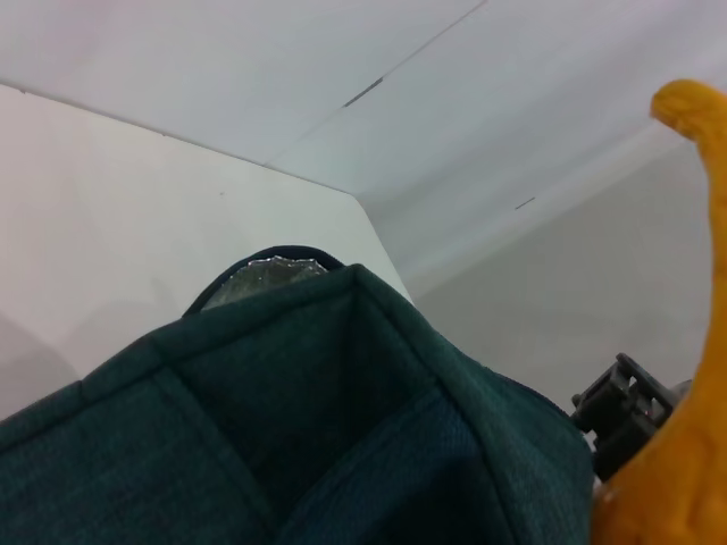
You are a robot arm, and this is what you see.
Can you estimate how far pixel (127, 59) is from pixel (157, 321) in cm? Number only.
16.7
distance from camera to pixel (157, 321) in cm? Number only.
41.5
Can you see whether pixel (448, 209) or pixel (638, 49) is farther from the camera?
pixel (448, 209)
Please compare pixel (525, 295) and pixel (17, 162) and say which is nearer to the camera.
pixel (17, 162)
how far apart pixel (448, 209) and pixel (525, 295)
[cm] Number only.
53.2
